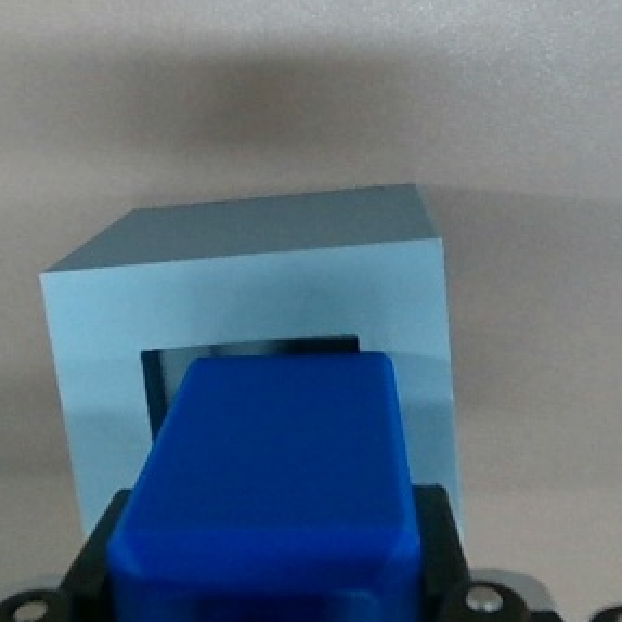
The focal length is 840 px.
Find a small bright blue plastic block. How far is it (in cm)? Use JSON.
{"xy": [265, 549], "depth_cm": 12.1}
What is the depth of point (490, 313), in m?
0.263
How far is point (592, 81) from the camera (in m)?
0.250
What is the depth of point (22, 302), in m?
0.267
